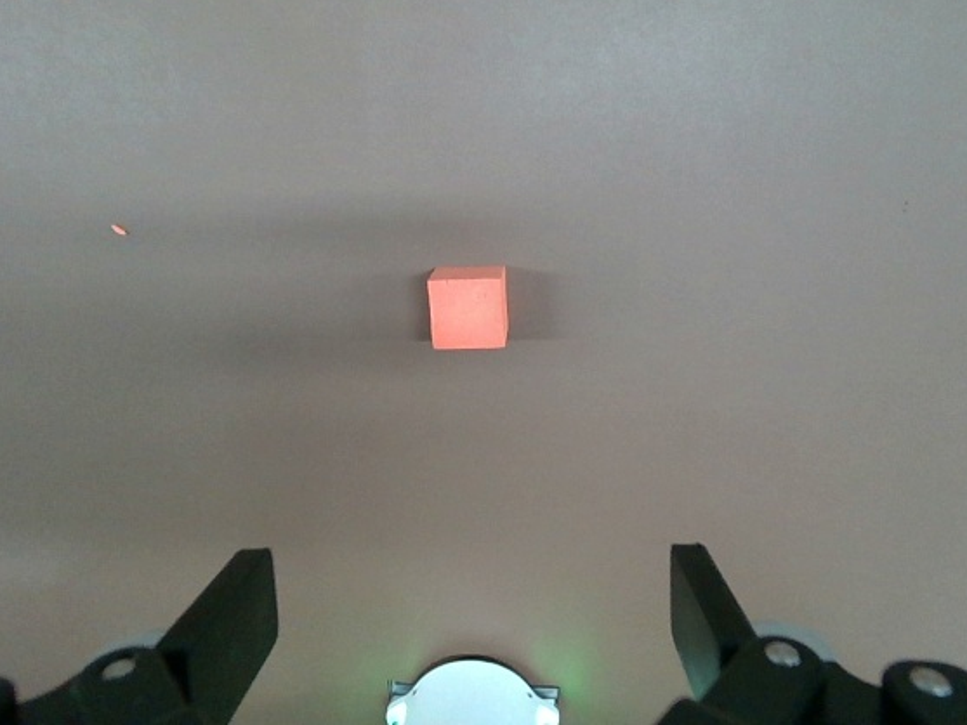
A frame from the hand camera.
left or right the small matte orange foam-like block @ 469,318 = Left
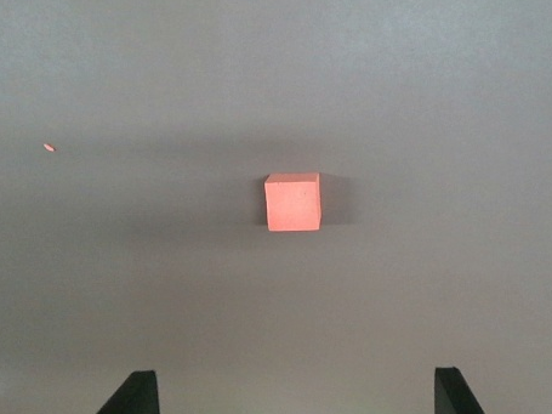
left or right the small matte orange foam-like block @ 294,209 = Left
